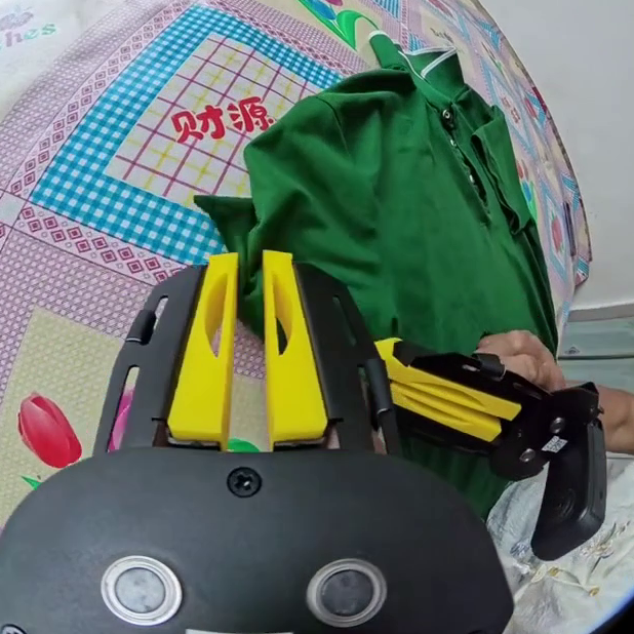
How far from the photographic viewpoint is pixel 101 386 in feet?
0.571

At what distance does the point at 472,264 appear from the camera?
0.412 m

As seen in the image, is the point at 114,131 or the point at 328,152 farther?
the point at 328,152

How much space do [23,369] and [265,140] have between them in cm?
29.1

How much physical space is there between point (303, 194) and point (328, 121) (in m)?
0.092

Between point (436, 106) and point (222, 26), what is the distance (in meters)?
0.362

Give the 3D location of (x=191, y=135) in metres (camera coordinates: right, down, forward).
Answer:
(-0.108, -0.160, 0.204)

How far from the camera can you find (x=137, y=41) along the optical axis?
0.528 ft

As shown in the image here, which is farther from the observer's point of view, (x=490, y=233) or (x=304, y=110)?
(x=490, y=233)

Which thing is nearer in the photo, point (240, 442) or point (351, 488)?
point (351, 488)

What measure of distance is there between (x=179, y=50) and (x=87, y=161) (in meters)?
0.164

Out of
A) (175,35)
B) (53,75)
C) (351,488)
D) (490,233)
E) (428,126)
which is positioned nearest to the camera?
(351,488)

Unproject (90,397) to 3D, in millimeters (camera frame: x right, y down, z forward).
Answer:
(-163, 70, 169)

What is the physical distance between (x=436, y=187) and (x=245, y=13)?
1.157ft

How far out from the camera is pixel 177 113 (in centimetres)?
19.5

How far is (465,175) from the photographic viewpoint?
41.5 centimetres

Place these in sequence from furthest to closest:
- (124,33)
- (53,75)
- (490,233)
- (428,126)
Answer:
1. (490,233)
2. (428,126)
3. (124,33)
4. (53,75)

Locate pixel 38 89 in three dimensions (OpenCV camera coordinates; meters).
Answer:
(-0.242, -0.195, 0.115)

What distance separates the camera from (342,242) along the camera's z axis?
279 mm

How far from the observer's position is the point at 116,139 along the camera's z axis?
16.8cm

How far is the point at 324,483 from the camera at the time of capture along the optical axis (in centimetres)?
5.6

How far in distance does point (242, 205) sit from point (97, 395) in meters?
0.195

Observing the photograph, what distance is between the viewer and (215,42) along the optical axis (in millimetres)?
207
